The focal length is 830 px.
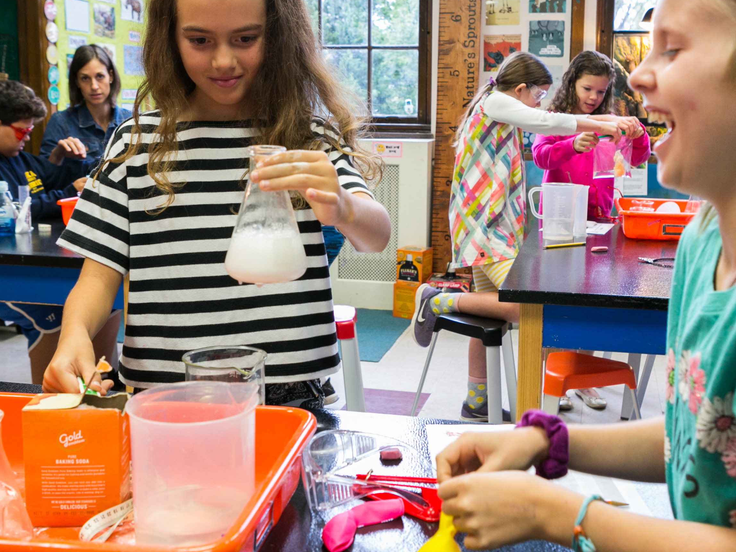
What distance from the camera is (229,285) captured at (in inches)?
52.8

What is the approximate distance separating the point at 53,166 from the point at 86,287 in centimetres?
272

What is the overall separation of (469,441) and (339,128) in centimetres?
79

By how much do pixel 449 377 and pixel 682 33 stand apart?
343 cm

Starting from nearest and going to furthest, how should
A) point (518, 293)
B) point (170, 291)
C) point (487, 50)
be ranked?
point (170, 291) → point (518, 293) → point (487, 50)

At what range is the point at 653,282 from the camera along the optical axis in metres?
2.08

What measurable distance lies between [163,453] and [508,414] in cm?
287

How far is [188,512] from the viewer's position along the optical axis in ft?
2.45

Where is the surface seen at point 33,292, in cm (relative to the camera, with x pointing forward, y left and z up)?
(278, 110, -5)

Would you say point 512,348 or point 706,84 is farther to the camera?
point 512,348

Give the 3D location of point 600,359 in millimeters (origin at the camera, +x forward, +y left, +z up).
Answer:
(2508, -700, -250)

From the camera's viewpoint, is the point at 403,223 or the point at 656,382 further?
the point at 403,223

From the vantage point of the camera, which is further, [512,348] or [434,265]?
[434,265]

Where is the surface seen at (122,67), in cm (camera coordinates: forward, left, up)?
(520, 154, 131)

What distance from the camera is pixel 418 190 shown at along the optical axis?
516cm

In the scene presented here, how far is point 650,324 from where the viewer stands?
1.97 metres

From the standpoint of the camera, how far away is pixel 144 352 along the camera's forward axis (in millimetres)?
1356

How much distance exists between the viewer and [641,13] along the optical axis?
4983 millimetres

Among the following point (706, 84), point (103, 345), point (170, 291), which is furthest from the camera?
point (103, 345)

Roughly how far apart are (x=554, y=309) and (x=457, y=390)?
73.8 inches

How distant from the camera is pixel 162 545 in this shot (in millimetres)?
735

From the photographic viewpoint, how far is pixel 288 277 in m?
1.11

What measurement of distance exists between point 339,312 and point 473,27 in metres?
3.11
